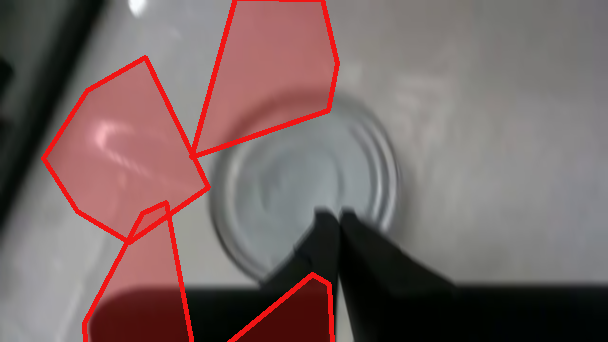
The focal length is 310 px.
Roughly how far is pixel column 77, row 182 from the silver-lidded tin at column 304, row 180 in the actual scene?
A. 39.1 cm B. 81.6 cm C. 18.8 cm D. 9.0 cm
C

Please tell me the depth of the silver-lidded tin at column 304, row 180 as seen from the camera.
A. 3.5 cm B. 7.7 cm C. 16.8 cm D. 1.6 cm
C

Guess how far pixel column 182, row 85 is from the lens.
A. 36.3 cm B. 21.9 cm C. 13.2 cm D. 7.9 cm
B

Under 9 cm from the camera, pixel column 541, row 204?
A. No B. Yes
A

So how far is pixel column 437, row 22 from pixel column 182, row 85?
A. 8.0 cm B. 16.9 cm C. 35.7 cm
B

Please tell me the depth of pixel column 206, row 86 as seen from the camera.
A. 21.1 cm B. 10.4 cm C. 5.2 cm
A

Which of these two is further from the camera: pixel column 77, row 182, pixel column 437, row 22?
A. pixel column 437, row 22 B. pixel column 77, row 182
B

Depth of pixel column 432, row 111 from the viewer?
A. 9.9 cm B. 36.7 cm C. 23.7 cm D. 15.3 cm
D

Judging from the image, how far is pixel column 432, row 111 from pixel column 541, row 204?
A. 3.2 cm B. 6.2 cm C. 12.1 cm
B

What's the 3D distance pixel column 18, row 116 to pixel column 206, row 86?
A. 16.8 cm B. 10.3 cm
A

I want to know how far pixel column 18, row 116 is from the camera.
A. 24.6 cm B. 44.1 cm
A

